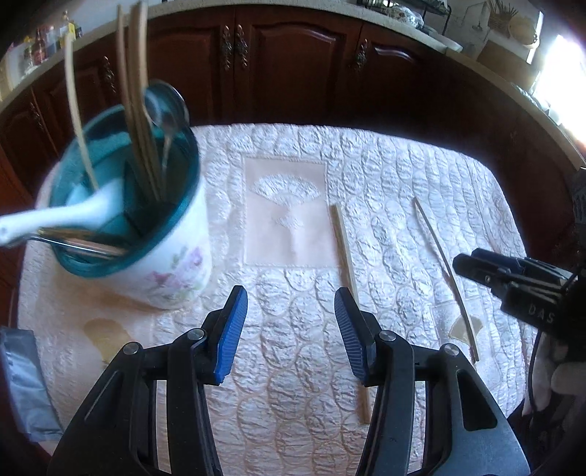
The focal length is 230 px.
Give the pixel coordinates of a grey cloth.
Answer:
(21,385)

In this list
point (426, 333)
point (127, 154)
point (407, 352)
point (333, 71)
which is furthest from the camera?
point (333, 71)

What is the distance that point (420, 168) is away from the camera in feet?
0.923

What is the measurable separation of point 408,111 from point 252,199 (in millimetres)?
921

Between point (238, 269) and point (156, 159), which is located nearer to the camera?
point (156, 159)

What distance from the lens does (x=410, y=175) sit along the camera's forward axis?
0.916 ft

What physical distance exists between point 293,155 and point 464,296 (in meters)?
0.277

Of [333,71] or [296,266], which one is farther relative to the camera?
[333,71]

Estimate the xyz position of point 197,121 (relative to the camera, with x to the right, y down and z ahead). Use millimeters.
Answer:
(-324, -417, 670)

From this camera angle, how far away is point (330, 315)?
197 millimetres

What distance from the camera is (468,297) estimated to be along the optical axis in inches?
8.44

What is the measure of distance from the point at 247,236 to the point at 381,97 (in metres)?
0.841

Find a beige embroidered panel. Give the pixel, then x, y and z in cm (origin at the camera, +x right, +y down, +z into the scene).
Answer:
(285, 212), at (-0.4, -3.0, 24.6)

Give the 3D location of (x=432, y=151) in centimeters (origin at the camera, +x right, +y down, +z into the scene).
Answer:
(23.0, -14.3, 29.0)

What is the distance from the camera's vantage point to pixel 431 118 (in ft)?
2.331

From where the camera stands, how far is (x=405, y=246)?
0.247 meters

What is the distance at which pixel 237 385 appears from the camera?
0.505 ft

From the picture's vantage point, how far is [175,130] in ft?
0.402

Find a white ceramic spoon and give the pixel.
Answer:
(55, 216)

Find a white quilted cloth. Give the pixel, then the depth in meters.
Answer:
[300, 385], 0.160 meters

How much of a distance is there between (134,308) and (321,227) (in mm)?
212
